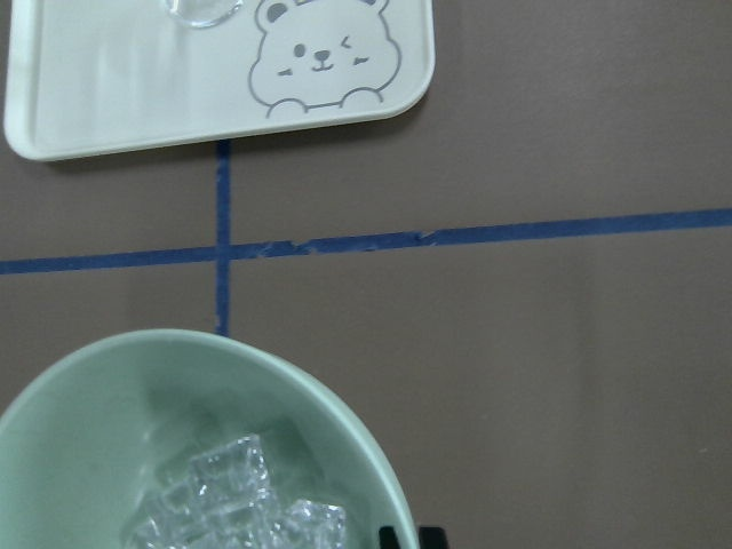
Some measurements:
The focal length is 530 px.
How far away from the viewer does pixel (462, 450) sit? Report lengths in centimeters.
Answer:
30.7 centimeters
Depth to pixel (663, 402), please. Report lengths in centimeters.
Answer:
29.0 centimeters
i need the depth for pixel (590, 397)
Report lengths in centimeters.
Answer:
29.8 centimeters
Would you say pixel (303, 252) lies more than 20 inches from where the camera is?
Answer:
no
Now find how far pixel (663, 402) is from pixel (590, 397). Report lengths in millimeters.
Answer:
38 millimeters
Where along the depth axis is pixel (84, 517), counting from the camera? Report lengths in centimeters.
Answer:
20.0 centimeters
